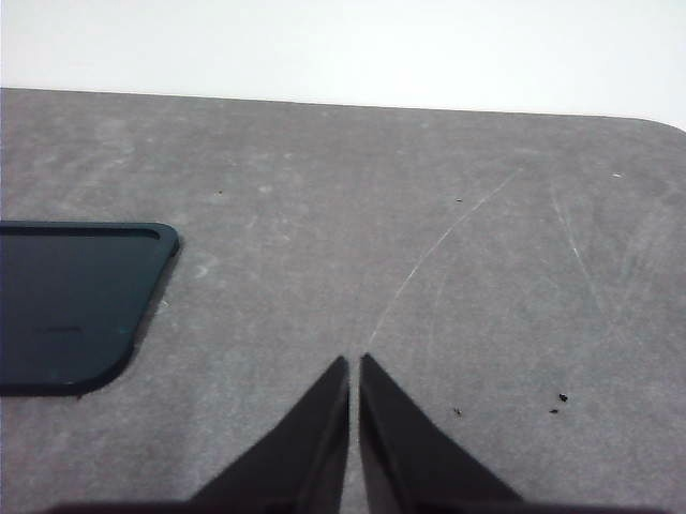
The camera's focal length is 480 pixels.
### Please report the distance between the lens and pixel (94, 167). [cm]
Approximately 47 centimeters.

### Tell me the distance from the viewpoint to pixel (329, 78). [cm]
Approximately 67 centimeters.

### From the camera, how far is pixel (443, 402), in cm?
Approximately 26 centimeters.

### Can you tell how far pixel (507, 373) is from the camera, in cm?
Approximately 28 centimeters.

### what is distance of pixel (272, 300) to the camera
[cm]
Approximately 32 centimeters.

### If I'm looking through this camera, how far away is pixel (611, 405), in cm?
Approximately 27 centimeters.

